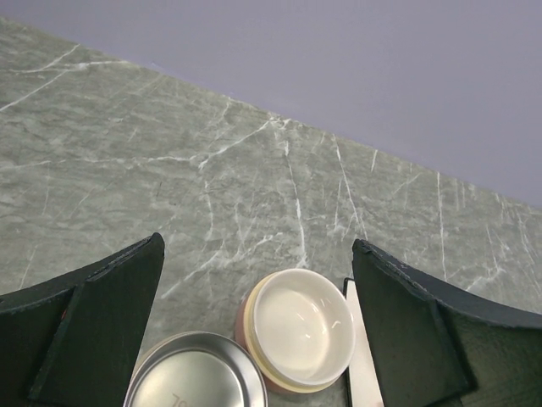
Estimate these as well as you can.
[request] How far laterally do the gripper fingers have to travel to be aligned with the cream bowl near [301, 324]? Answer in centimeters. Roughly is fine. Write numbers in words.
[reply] Right: four centimetres.
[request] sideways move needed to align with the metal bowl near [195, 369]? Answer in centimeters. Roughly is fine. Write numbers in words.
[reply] Left: six centimetres.
